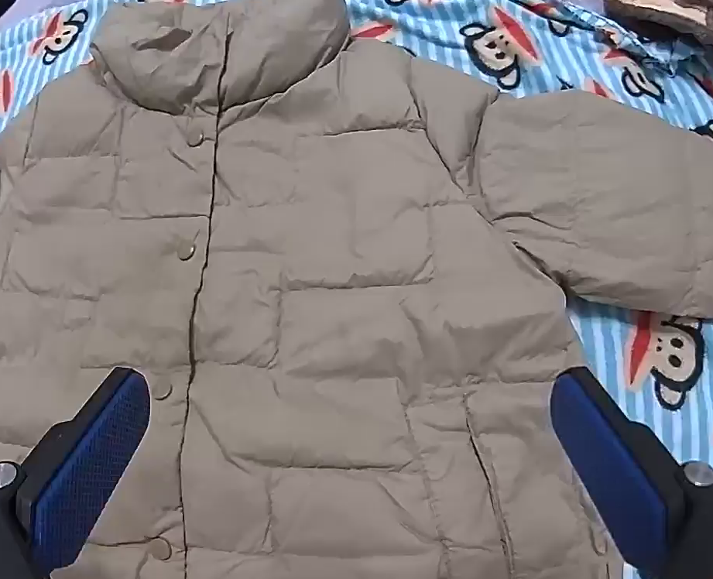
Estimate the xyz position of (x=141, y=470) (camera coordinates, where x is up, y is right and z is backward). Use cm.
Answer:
(-11.3, -12.9, -25.7)

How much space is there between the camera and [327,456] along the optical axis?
0.866 feet

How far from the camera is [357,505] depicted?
254 mm

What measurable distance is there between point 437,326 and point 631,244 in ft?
0.478

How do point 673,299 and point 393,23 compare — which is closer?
point 673,299

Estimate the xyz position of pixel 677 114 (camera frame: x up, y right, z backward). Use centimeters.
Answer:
(15.5, 30.6, -35.4)

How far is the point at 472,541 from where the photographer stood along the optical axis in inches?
9.75

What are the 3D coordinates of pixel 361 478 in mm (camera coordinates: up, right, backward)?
(-109, 3, -261)

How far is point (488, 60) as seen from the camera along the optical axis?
37.5 cm

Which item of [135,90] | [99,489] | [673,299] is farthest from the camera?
[135,90]

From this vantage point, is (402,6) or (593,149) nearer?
(593,149)

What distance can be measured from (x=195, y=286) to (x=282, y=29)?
21.6 cm

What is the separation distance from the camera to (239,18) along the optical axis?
0.358 meters

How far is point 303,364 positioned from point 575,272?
183 mm

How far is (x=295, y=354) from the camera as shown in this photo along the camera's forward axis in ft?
0.964

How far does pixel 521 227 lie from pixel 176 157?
26.8 cm

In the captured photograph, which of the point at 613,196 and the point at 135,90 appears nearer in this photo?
the point at 613,196

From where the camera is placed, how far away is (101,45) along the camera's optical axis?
346 millimetres

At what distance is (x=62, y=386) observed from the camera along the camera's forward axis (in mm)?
278

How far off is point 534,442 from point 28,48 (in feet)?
2.107

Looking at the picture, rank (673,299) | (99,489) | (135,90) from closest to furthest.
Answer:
(99,489), (673,299), (135,90)

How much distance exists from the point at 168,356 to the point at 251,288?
0.072 metres

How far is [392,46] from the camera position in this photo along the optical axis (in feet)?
1.232
